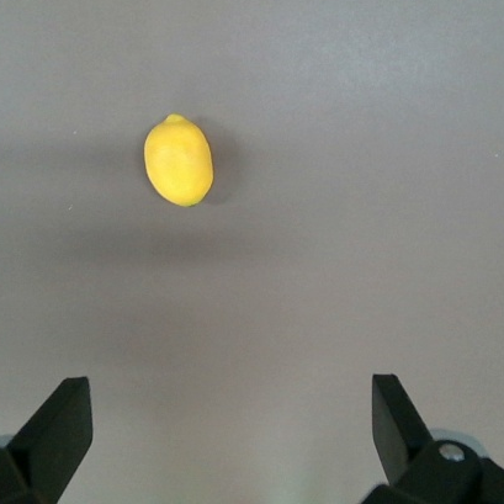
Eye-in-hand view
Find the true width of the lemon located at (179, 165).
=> About 6.9 centimetres, judging by the image.
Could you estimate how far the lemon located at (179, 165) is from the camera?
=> Close to 45.0 centimetres.
